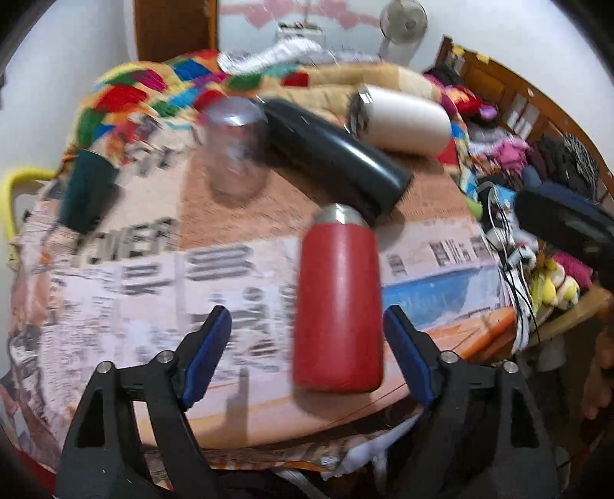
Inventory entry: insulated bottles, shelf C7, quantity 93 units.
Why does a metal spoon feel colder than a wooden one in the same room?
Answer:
Metal conducts heat away from your hand faster than wood does, so it feels colder.
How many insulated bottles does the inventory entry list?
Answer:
The entry lists 93 units.
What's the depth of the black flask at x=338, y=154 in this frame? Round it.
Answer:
21 centimeters.
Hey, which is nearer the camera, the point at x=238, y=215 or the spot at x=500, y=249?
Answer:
The point at x=238, y=215.
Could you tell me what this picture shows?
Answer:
A gripper with two dark fingers reaches toward a red bottle-like container on a printed surface, with black, white, silvery and dark green containers around it and colorful fabric behind.
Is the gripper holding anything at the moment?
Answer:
No, its fingers are open and it isn't holding anything.
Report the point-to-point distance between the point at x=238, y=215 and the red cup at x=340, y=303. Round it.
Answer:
14 centimeters.
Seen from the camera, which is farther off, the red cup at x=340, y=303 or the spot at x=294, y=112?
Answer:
The spot at x=294, y=112.
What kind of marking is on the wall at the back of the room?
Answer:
Pink heart shapes
